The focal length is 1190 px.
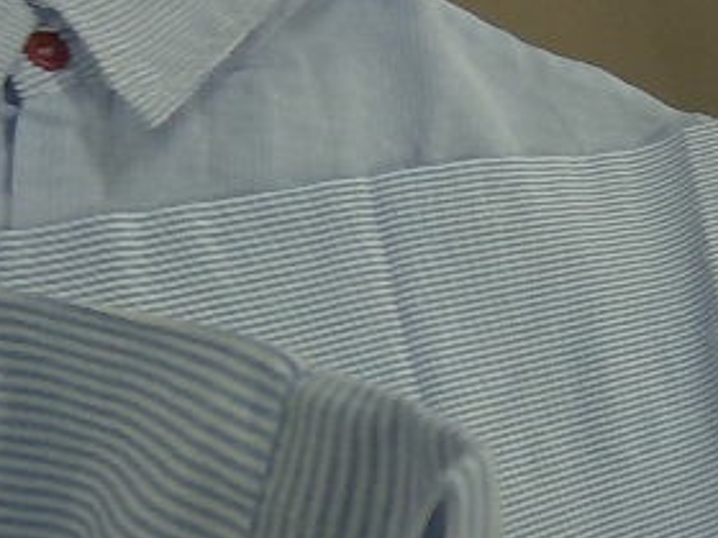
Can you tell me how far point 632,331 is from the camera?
1.350 ft

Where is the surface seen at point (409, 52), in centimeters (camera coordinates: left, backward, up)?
(-1.7, -40.8, 7.3)

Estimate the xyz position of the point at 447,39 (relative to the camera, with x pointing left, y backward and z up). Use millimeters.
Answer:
(-31, -419, 80)

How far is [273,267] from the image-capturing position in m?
0.353

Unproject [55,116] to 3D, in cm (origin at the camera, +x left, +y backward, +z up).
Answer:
(8.4, -33.5, 4.2)

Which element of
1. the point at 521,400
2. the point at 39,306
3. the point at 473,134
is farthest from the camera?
the point at 473,134

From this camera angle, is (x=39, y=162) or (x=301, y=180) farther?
(x=301, y=180)

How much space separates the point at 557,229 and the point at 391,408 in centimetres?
23.7

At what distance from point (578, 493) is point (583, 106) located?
14.9 centimetres

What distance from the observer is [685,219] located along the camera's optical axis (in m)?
0.441

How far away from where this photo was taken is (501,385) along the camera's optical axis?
14.89 inches

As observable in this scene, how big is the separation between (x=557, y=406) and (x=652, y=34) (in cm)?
17.5

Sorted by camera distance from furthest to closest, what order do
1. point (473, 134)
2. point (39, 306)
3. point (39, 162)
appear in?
point (473, 134)
point (39, 162)
point (39, 306)

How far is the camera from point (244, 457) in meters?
0.198

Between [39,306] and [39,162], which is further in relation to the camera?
[39,162]

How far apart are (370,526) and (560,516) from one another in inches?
8.10

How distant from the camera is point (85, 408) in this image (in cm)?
21.9

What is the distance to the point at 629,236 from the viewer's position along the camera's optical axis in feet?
1.409

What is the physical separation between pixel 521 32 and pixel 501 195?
0.248ft

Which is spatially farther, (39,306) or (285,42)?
(285,42)

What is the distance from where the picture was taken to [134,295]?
1.076ft

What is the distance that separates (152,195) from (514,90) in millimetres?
150

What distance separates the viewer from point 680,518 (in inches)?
15.44
